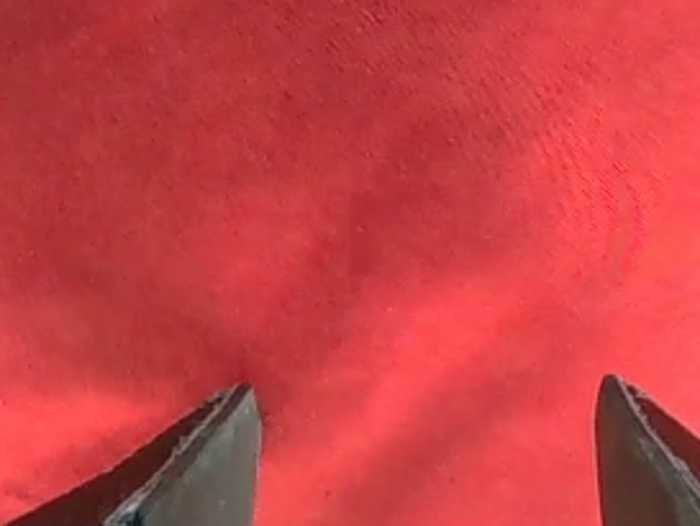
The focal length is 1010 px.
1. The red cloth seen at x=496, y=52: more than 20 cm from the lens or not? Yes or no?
no
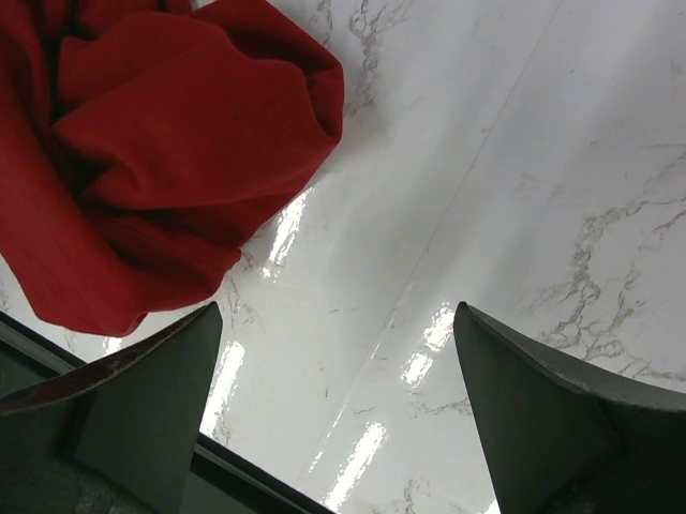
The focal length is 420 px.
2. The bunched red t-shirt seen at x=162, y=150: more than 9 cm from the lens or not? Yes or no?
yes
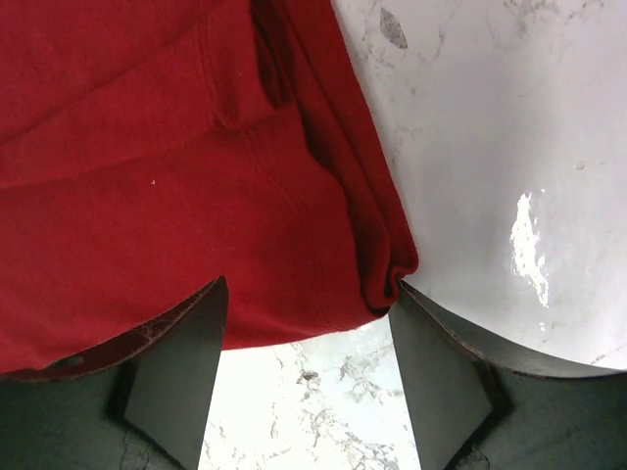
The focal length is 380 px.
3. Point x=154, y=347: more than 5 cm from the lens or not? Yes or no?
yes
